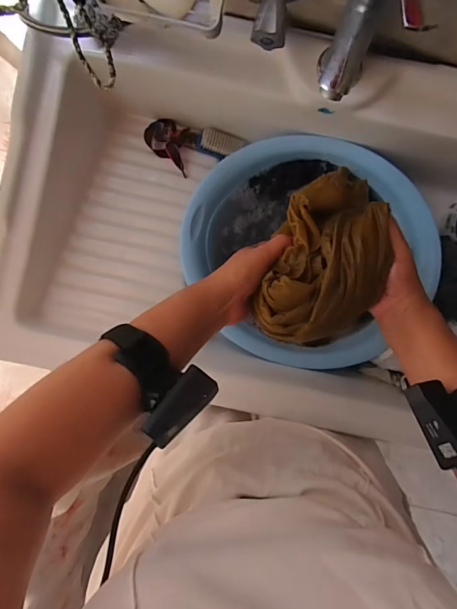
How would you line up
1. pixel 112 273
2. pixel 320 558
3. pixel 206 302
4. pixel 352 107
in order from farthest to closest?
pixel 112 273 → pixel 352 107 → pixel 206 302 → pixel 320 558

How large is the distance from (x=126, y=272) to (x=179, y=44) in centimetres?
33.1

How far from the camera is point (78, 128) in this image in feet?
1.841

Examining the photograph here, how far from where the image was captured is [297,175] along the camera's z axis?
59.9 centimetres

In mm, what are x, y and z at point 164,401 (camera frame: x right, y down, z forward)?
(-53, 81, 331)

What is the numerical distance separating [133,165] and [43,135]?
0.141 meters

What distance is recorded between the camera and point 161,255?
2.034 ft

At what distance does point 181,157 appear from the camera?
2.051 ft

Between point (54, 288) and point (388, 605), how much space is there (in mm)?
534

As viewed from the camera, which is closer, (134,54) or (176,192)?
(134,54)

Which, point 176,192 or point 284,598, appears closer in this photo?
point 284,598

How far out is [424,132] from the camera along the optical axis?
19.99 inches

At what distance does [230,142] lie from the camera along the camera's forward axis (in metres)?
0.642

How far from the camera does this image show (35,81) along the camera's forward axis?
0.508 meters

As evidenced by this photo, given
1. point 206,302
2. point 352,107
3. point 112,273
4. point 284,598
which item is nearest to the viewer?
point 284,598

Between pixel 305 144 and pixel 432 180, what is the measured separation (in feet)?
0.808

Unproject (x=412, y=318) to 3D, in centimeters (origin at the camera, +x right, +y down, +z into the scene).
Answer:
(19.4, 1.4, 39.1)

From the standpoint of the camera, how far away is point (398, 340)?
1.308ft

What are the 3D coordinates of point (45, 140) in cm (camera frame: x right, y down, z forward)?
(-24.8, -22.4, 52.7)

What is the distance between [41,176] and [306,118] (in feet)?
1.237

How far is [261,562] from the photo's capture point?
24.4 centimetres

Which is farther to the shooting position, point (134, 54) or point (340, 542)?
point (134, 54)

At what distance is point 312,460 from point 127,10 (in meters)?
0.499
